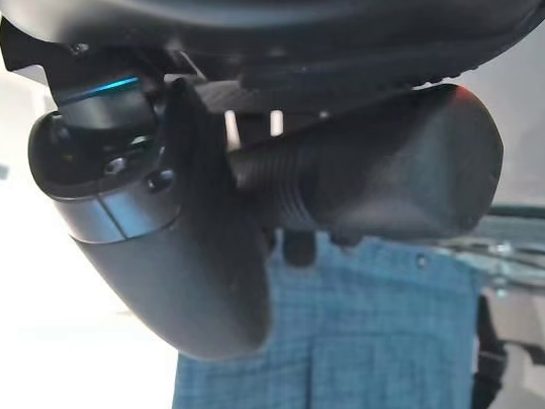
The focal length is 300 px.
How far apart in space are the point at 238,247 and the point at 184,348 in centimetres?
3.3

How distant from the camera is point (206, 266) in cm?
6.8

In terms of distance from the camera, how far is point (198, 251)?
0.065 metres

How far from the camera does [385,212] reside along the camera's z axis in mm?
68

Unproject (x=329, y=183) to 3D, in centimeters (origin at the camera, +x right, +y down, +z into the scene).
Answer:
(1.3, -0.5, 7.1)

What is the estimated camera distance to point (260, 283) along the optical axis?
0.283 ft

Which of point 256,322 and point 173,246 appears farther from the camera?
point 256,322

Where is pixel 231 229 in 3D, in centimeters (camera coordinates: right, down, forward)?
(-1.0, 0.6, 7.3)

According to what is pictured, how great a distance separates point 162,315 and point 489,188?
8.6 cm

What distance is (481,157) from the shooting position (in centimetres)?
7.3

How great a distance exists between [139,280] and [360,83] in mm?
63

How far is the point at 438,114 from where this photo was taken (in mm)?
64

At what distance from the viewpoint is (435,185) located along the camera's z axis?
0.064 m

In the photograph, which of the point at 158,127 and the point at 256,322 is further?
the point at 256,322

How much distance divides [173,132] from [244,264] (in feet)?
0.124

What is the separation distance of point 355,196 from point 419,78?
0.089 ft

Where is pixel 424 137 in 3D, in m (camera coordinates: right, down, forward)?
(0.030, -0.013, 0.062)

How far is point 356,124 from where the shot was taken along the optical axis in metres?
0.070

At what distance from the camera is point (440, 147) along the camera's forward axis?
6.4cm
